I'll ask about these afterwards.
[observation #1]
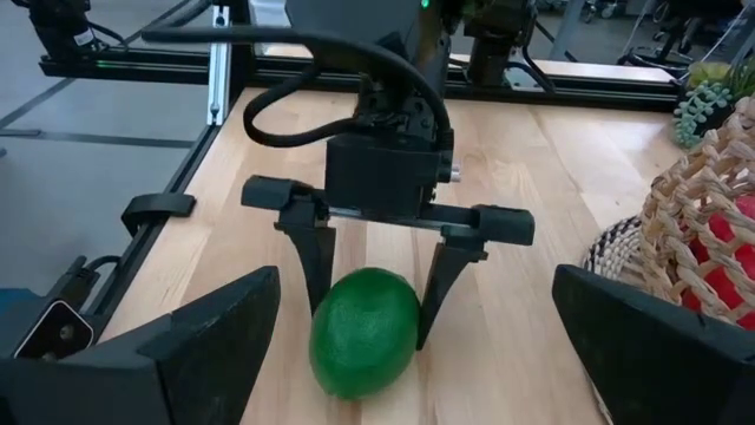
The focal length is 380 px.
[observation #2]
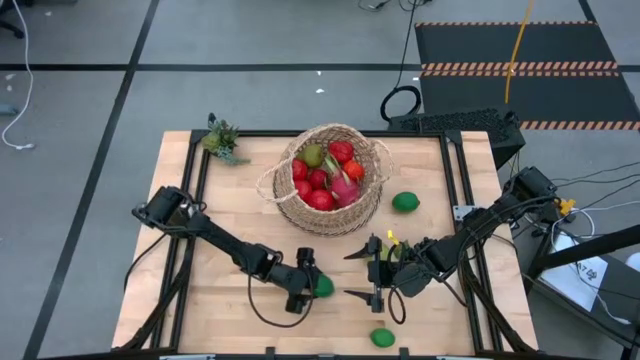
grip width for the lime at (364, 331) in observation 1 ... 6.4 centimetres
